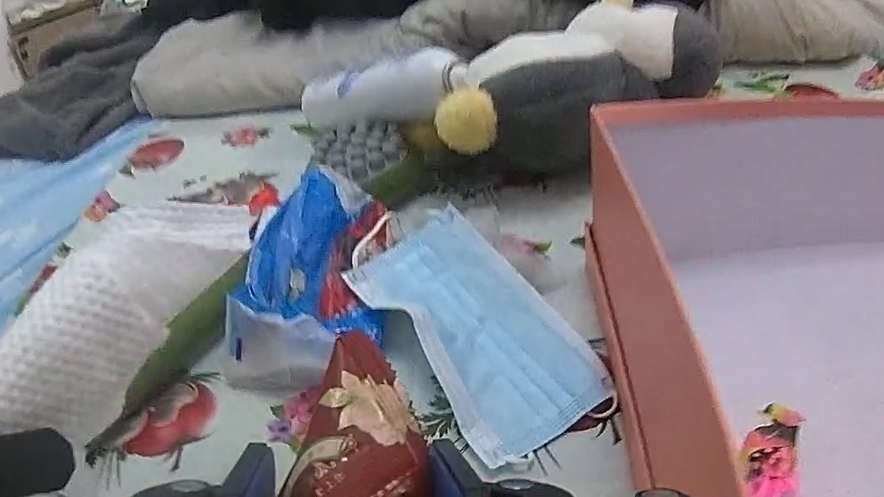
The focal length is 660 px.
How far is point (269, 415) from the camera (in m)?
0.40
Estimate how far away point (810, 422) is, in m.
0.30
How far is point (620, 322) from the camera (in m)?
0.34
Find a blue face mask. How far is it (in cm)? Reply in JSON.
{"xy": [520, 378], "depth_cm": 37.4}
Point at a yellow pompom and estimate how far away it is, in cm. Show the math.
Position in the image: (466, 120)
Opposite edges: (465, 86), (465, 154)
Apparent size = 154 − 86 = 68 px
Real size ≈ 5.2 cm
Distance from the camera = focal length × real size / apparent size = 660 × 5.2 / 68 = 50.5 cm
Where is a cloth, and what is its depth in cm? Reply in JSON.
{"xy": [75, 100], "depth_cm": 90.4}
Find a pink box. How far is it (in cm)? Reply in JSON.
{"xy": [847, 265], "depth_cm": 37.5}
